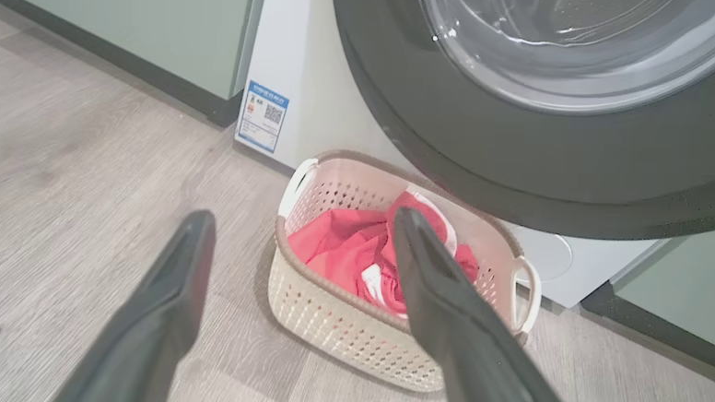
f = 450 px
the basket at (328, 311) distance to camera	486 millimeters
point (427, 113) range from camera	558 millimeters
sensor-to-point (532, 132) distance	527 millimeters
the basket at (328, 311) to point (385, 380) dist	143 millimeters
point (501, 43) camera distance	562 millimeters
